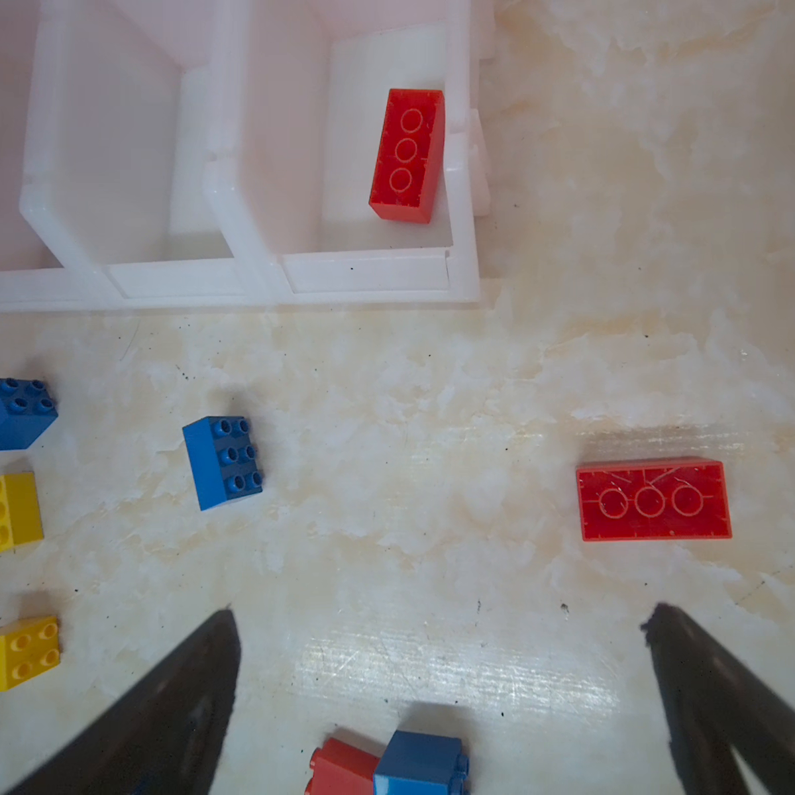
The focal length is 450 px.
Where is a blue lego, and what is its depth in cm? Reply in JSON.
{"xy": [7, 415], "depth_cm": 30.0}
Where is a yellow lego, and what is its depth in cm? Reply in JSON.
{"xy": [7, 655], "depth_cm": 28.5}
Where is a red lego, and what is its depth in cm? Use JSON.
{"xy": [660, 498], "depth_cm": 20.7}
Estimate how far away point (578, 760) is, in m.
0.226
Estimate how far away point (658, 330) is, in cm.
23.3
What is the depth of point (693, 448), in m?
0.225
